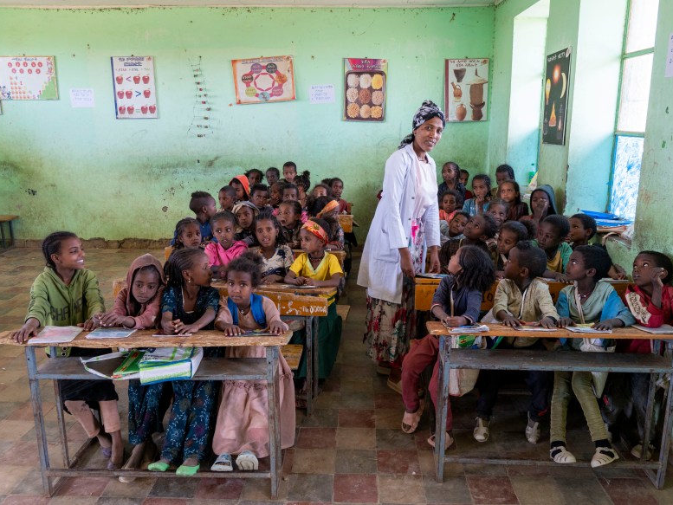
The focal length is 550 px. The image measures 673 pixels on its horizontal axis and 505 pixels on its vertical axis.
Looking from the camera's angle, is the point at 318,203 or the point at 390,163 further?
the point at 318,203

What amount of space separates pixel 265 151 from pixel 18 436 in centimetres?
540

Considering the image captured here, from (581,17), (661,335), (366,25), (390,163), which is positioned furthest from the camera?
(366,25)

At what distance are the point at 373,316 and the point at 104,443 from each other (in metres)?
1.77

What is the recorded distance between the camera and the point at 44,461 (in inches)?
104

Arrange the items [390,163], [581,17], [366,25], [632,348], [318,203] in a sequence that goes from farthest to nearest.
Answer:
[366,25] → [318,203] → [581,17] → [390,163] → [632,348]

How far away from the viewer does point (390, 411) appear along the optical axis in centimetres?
346

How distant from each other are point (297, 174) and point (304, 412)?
5.01 m

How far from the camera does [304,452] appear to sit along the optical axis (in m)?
3.02

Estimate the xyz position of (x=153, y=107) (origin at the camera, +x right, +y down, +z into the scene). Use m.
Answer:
(-2.59, -2.05, 7.88)

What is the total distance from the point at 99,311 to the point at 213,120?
5.37m

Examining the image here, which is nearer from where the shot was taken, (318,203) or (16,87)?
(318,203)

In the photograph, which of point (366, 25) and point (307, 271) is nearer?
point (307, 271)

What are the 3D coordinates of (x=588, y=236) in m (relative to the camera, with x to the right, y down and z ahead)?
(1.74, -0.11, 3.74)

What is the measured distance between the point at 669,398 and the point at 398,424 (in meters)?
1.45

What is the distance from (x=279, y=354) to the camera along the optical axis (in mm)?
2605

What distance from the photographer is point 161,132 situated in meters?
7.97

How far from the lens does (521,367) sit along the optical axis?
2538mm

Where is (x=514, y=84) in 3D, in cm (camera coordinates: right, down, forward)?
(214, -201, 653)

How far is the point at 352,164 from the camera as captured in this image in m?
7.89

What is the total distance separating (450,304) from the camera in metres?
3.02

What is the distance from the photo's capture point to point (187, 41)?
7666 mm

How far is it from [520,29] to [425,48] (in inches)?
55.6
